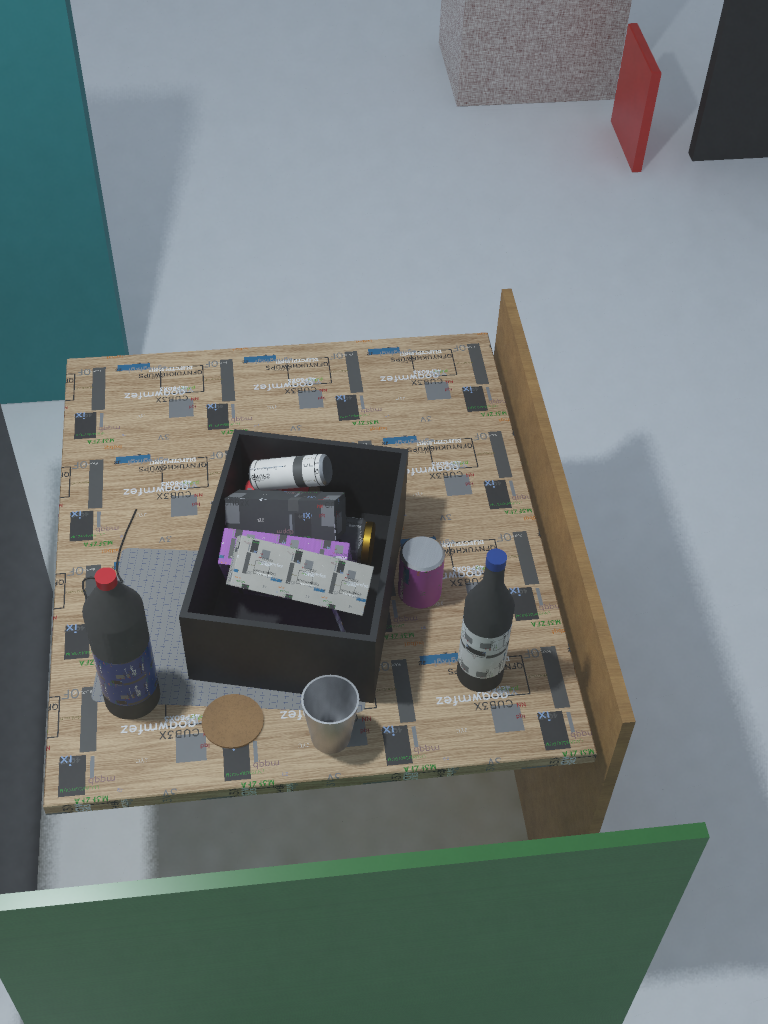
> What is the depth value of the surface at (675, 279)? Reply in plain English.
The depth is 3.96 metres.
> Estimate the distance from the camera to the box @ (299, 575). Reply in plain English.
Estimated at 1.94 metres.
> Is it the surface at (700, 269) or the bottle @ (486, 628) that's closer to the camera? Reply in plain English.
Looks like the bottle @ (486, 628).
